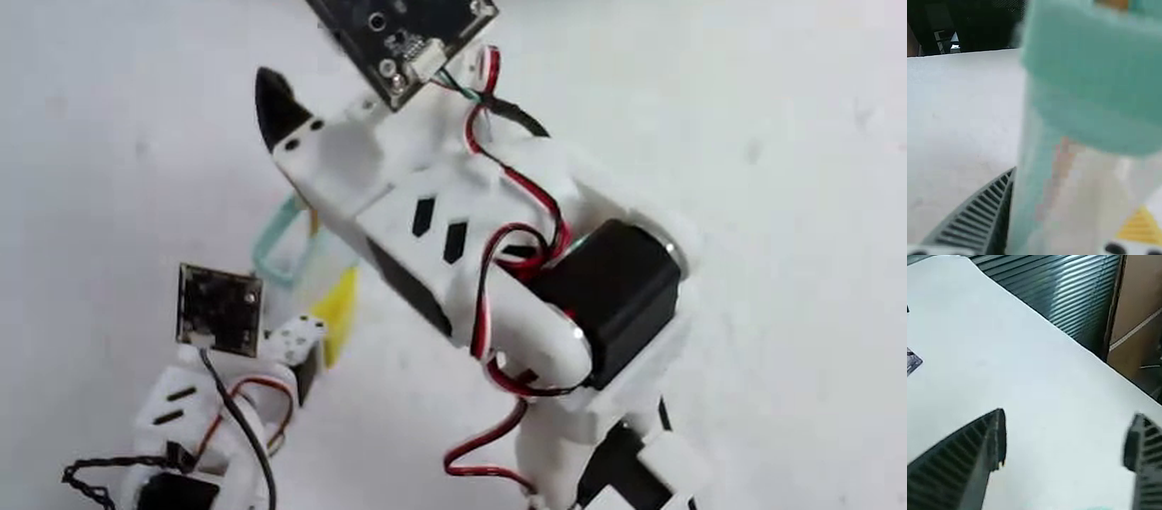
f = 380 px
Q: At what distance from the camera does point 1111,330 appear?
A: Approximately 126.0 cm.
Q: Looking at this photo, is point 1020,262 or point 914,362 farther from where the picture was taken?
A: Looks like point 1020,262.
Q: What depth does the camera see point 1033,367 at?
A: Maybe 58.4 cm.
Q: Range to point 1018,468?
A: The depth is 46.8 cm.
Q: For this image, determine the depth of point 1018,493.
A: It's about 44.6 cm away.
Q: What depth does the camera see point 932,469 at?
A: 10.1 cm or so.
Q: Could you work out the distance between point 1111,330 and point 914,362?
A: They're about 84.1 cm apart.
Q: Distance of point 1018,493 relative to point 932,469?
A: Approximately 36.1 cm.
